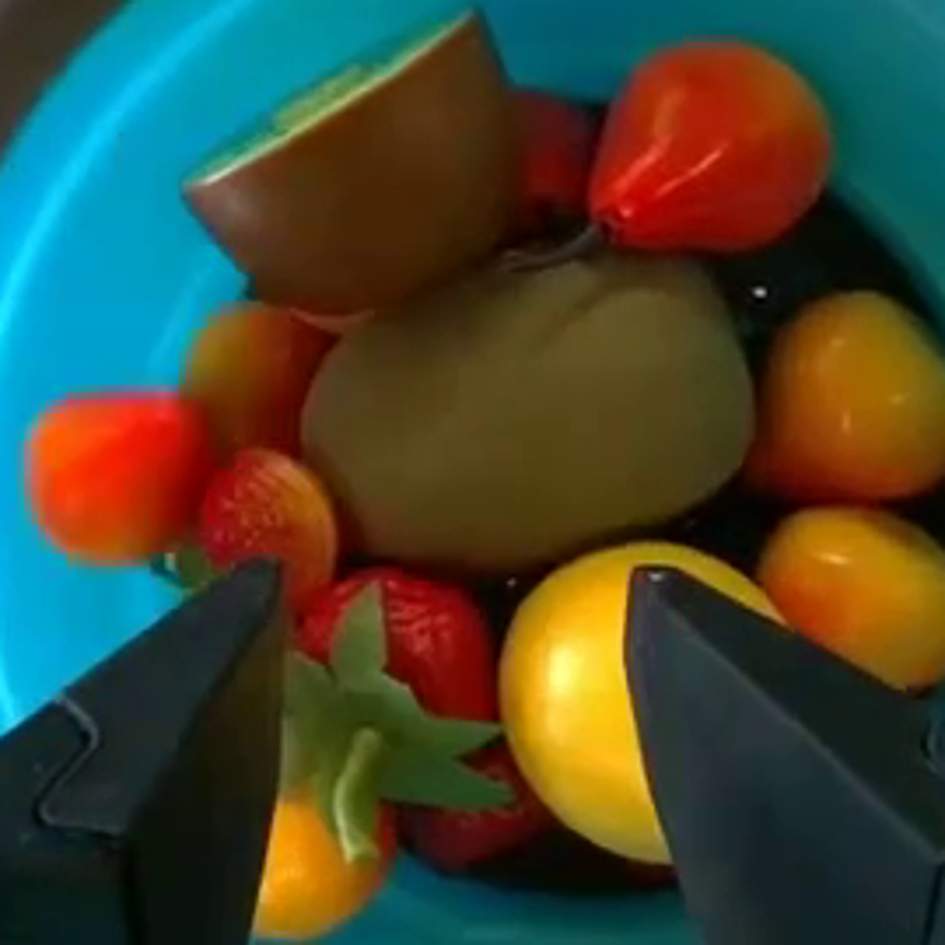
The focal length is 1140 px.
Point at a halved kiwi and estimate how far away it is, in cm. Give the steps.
Location: (348, 148)
Endpoints: (233, 257), (524, 112)
Size in pixels = √((524 − 233)² + (257 − 112)²) = 325 px
Physical size ≈ 4.5 cm
Distance from the camera = focal length × physical size ÷ size in pixels = 1140 × 4.5 ÷ 325 = 15.8 cm
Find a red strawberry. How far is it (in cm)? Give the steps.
Location: (715, 138)
Endpoints: (596, 147), (827, 147)
Size in pixels = 827 − 596 = 231 px
Physical size ≈ 3.1 cm
Distance from the camera = focal length × physical size ÷ size in pixels = 1140 × 3.1 ÷ 231 = 15.3 cm
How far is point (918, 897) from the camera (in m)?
0.061
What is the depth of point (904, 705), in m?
0.075
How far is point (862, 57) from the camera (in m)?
0.148
